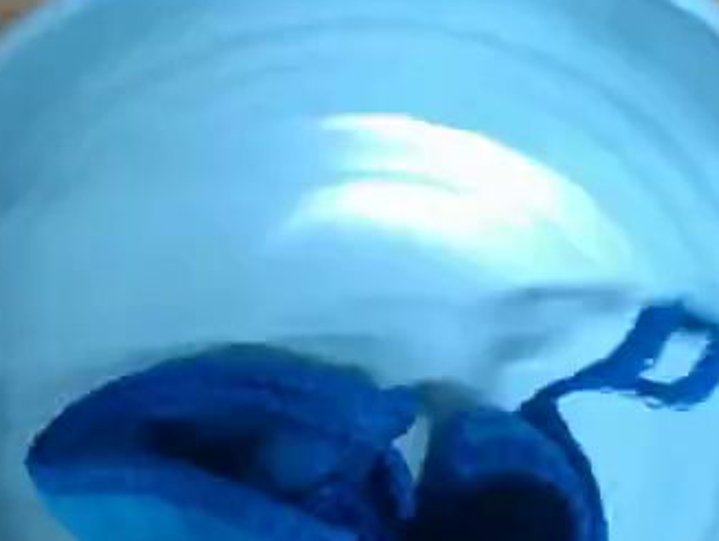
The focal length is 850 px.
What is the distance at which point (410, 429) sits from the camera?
16.5 centimetres

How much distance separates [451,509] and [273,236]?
5.9cm

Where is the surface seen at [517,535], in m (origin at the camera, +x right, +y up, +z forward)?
(0.027, -0.046, 0.147)

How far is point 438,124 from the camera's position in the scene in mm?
155

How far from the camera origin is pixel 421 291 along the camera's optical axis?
0.162 meters

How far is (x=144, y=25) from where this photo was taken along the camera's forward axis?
0.438ft

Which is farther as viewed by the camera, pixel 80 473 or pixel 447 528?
pixel 447 528

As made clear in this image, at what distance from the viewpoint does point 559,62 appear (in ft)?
0.491

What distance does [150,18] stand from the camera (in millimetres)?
133

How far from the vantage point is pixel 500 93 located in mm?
153

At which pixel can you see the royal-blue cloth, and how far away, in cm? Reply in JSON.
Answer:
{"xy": [289, 476], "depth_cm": 14.1}

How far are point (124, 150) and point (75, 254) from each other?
0.067 feet

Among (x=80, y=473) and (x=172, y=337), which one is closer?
(x=80, y=473)

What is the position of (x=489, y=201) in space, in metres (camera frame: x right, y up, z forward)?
(0.023, 0.012, 0.161)

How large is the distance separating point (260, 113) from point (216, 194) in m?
0.016

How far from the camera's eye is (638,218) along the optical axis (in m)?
0.163
